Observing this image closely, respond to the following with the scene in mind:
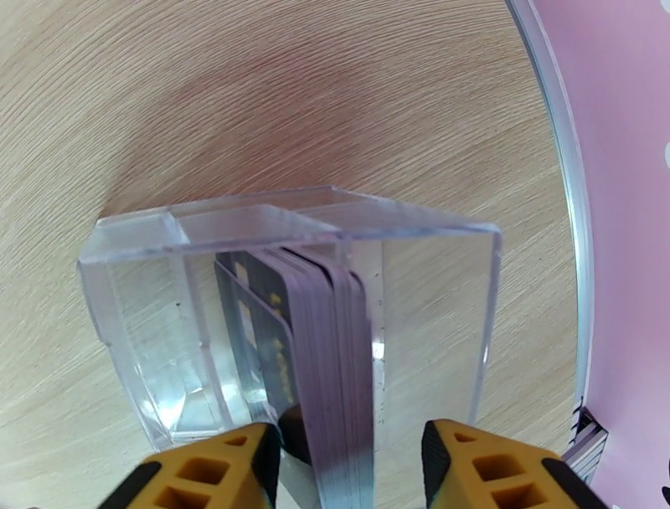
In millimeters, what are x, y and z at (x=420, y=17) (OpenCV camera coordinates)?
(28, -96, 109)

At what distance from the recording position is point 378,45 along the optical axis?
0.110m

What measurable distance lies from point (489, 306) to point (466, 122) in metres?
0.082

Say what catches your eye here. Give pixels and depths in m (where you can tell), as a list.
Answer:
- credit cards (331, 335): 0.064 m
- clear plastic stand (435, 275)

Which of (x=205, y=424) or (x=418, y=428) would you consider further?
(x=418, y=428)

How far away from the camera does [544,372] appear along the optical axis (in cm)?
18.7

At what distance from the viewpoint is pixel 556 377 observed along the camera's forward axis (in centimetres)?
19.4

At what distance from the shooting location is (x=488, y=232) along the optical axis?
140mm

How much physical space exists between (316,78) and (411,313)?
10.1 cm

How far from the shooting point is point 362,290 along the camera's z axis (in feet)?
0.211

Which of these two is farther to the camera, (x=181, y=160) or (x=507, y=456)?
(x=181, y=160)

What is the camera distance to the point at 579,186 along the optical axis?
0.210m

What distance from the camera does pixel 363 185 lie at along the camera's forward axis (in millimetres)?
126

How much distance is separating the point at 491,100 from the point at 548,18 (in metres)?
0.126

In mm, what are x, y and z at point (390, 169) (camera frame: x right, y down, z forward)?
(16, -34, 127)

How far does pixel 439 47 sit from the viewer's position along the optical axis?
115mm

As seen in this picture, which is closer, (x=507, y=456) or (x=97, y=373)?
(x=507, y=456)

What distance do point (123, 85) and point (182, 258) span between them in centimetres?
6.9
